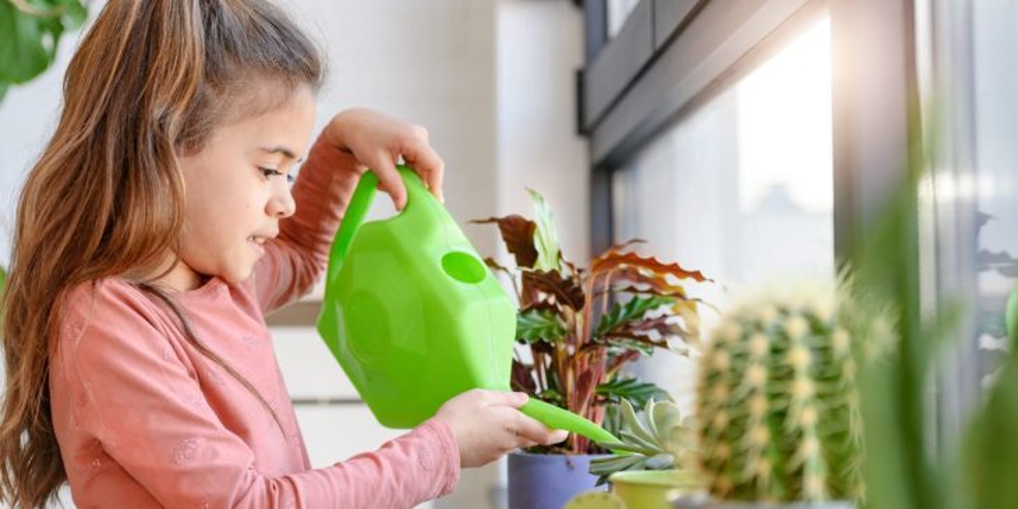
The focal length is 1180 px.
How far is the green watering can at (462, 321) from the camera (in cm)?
100.2
